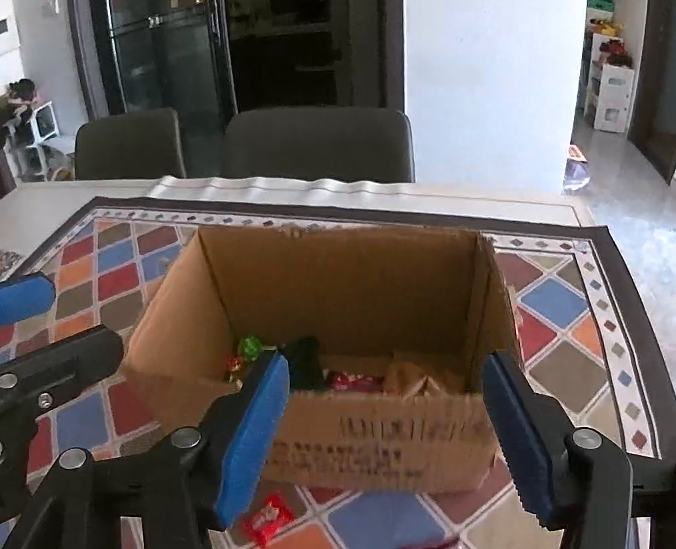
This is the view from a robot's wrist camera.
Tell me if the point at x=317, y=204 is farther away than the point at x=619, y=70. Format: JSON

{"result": false}

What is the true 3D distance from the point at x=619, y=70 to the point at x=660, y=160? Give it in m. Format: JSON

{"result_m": 0.832}

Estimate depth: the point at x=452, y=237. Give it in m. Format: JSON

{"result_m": 0.294}

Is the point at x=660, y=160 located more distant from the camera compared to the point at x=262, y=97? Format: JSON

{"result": false}

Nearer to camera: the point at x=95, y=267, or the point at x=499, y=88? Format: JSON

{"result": "point at x=95, y=267"}

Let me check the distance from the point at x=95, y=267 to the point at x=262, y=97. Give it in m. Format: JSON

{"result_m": 3.179}

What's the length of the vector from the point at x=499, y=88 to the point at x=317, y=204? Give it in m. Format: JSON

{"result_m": 0.918}

